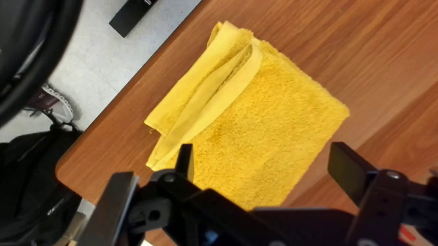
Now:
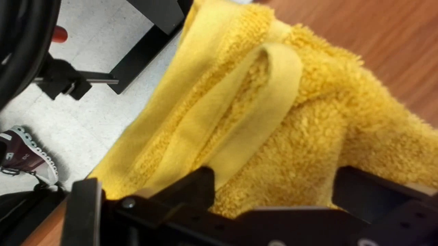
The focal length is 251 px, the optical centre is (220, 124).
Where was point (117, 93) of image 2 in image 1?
[122, 36]
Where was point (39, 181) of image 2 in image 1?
[53, 122]
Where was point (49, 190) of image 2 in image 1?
[64, 130]
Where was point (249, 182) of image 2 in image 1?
[280, 15]
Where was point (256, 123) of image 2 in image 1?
out of view
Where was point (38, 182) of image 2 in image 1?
[52, 122]
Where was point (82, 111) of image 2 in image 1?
[89, 55]
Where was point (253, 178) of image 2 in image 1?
[282, 13]
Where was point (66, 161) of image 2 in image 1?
[77, 102]
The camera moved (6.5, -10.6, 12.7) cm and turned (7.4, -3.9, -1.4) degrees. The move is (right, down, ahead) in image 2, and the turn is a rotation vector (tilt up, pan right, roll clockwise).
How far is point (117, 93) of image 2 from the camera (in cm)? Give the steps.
Match in image 1: (122, 36)
Lens distortion: small
With the camera's turn undone = (122, 36) rotated by (-7.4, 3.9, 1.4) degrees = (146, 71)
Parallax in x = 146 − 117 = 29 px
Pixels from centre = 146 − 220 = -74 px
Depth = (focal length × move right − pixels from centre × move ahead) / parallax = (251 × 6.5 − (-74) × 12.7) / 29 = (1631.5 − (-939.8)) / 29 = 2571.3 / 29 = 88.7 cm
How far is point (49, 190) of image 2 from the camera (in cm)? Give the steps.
Match in image 1: (64, 130)
Lens distortion: small
With the camera's turn undone = (64, 130) rotated by (-7.4, 3.9, 1.4) degrees = (85, 158)
Parallax in x = 85 − 49 = 36 px
Pixels from centre = 85 − 220 = -135 px
Depth = (focal length × move right − pixels from centre × move ahead) / parallax = (251 × 6.5 − (-135) × 12.7) / 36 = (1631.5 − (-1714.5)) / 36 = 3346 / 36 = 92.9 cm
